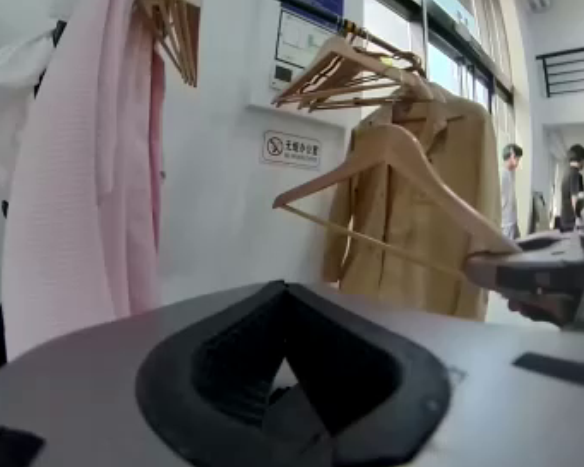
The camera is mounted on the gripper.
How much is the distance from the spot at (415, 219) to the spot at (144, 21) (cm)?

About 76.5 centimetres.

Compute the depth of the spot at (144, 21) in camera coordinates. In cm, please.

Looks like 23.8 centimetres.

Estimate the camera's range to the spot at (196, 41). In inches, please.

I'd estimate 17.6 inches.

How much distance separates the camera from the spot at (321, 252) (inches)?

Its depth is about 42.0 inches.

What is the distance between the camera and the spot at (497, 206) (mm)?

Close to 561 millimetres.

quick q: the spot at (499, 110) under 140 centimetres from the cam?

no

